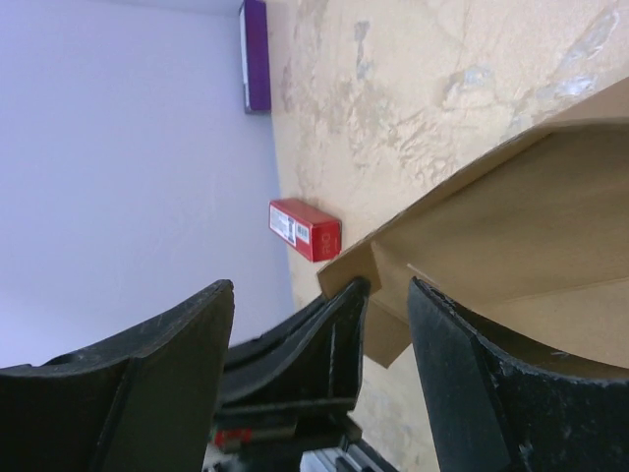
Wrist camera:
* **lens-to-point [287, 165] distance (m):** 0.650
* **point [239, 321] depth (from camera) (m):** 0.708
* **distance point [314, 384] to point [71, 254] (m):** 0.551
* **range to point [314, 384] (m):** 0.246
